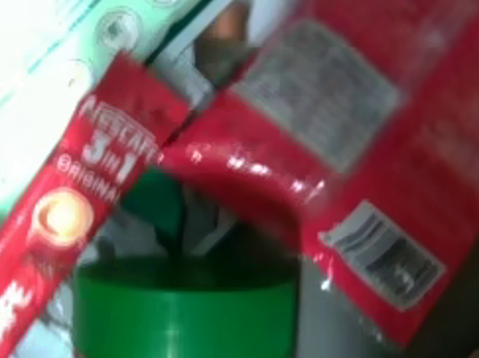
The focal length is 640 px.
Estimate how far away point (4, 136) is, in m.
0.192
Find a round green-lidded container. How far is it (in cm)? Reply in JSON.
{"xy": [186, 321], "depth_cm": 16.3}
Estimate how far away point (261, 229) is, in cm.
21.7
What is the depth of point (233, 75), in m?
0.203
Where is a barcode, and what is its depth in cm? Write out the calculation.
Position in the image: (387, 258)
Endpoints: (362, 277), (402, 231)
Size in pixels = √((402 − 362)² + (277 − 231)²) = 61 px
Real size ≈ 2.0 cm
Depth = focal length × real size ÷ size in pixels = 640 × 2.0 ÷ 61 = 21.0 cm
